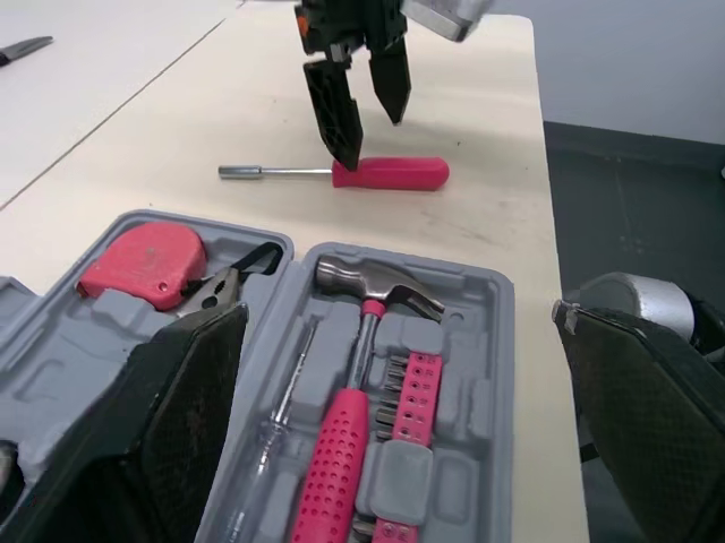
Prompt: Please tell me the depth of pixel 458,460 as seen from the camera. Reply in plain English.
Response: From where the picture was taken, pixel 458,460 is about 19.5cm away.

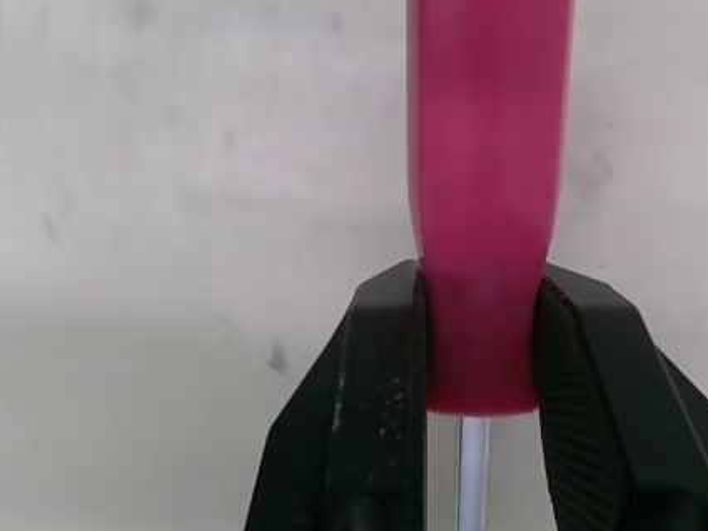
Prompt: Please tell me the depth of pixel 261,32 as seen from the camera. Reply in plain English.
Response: From where the picture was taken, pixel 261,32 is about 13.9cm away.

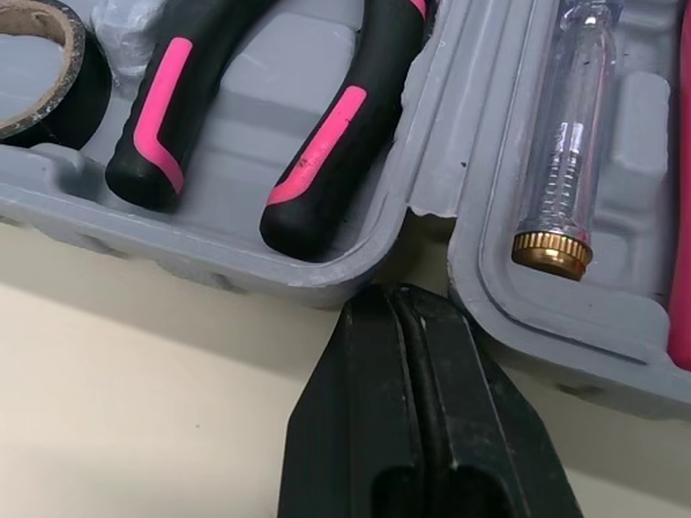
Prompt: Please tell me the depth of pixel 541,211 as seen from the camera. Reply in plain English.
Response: From where the picture was taken, pixel 541,211 is about 9.2cm away.

